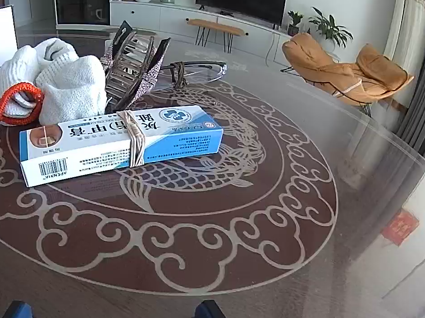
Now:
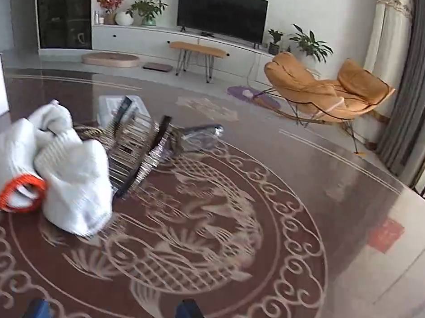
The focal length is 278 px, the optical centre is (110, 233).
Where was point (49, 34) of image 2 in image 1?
[66, 10]
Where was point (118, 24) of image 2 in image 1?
[136, 0]
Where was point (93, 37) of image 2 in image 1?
[111, 13]
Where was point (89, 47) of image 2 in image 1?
[107, 22]
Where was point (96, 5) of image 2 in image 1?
out of view
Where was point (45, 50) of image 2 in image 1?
[63, 25]
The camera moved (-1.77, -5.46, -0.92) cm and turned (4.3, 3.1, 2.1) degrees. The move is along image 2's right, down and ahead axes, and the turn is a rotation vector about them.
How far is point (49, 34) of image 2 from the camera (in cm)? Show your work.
In image 1: (66, 10)
Lens distortion: too large to triangulate
Depth by eye ≈ 276.7 cm
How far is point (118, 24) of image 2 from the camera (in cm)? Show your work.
In image 1: (136, 0)
Lens distortion: too large to triangulate
Depth by eye ≈ 232.3 cm
